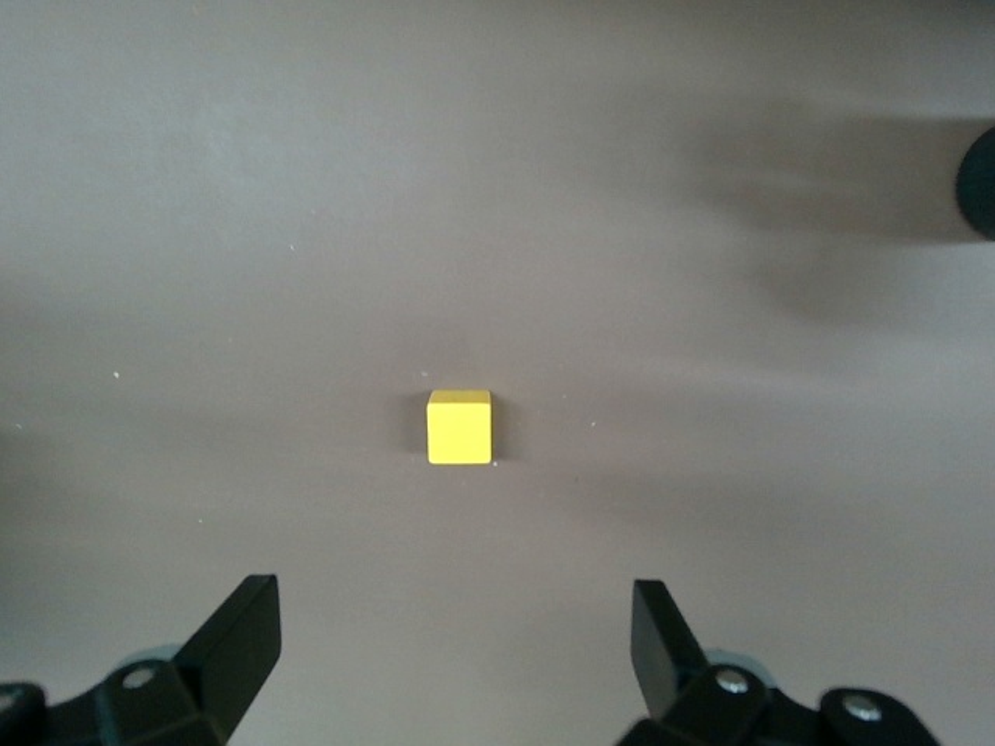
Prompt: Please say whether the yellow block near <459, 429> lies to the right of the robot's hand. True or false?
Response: false

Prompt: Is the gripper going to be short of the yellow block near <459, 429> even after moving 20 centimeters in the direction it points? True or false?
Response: true

